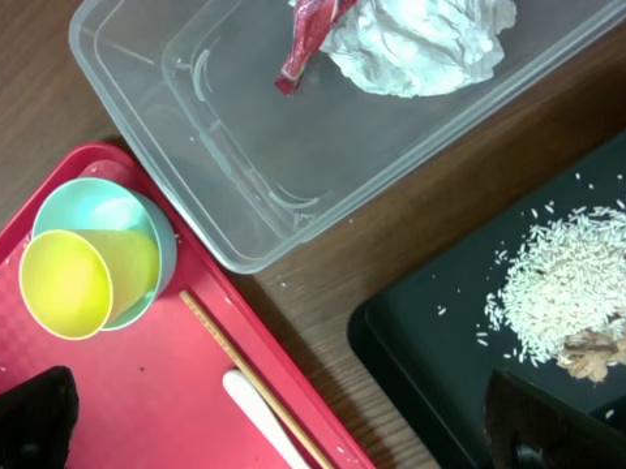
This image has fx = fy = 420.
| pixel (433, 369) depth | 32.3 cm |
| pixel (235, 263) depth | 23.3 cm |
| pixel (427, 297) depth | 31.7 cm |
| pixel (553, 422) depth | 7.5 cm |
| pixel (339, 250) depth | 32.7 cm |
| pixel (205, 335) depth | 35.5 cm |
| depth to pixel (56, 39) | 35.6 cm |
